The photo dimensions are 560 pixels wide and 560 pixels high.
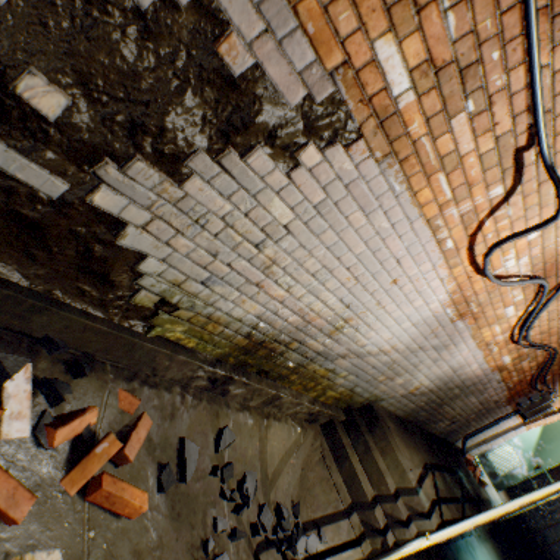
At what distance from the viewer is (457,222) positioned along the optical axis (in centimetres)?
297

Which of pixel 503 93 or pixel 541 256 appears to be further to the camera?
pixel 541 256

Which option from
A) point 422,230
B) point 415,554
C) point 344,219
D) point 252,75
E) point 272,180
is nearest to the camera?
point 252,75

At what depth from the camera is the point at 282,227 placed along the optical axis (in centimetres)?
243

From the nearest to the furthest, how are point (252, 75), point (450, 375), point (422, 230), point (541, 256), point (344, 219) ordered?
point (252, 75) < point (344, 219) < point (422, 230) < point (541, 256) < point (450, 375)

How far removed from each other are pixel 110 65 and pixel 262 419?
314 cm

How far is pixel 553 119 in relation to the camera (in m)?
2.39

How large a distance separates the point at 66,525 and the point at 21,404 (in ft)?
2.10

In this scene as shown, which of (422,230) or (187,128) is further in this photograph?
(422,230)

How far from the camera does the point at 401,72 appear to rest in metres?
1.89

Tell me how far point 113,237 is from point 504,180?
216 centimetres

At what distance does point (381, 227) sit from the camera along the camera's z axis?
8.97 feet

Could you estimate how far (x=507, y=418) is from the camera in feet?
29.3

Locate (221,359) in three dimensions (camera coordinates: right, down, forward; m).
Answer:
(-0.42, 0.56, 3.34)

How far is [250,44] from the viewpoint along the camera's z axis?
156 centimetres

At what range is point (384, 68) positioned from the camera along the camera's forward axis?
6.05 feet

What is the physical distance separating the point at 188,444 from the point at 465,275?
234cm

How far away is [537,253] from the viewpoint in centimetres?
366

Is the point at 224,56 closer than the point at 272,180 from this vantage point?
Yes

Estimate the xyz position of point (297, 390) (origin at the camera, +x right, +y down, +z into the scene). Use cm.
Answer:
(15, 100, 435)

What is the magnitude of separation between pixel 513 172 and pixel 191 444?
8.40 ft

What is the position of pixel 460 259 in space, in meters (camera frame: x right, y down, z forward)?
(1.27, -0.15, 3.38)

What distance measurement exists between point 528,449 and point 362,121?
12.0 metres
